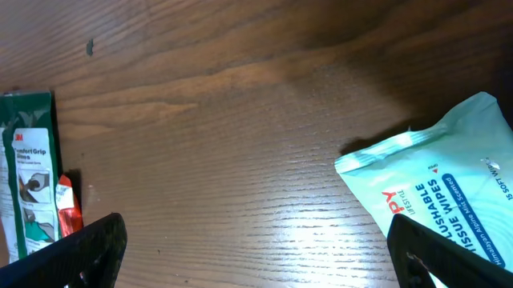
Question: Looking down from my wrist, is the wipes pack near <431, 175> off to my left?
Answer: No.

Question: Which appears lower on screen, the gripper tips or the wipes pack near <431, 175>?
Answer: The gripper tips.

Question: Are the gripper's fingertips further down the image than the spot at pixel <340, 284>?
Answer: No.

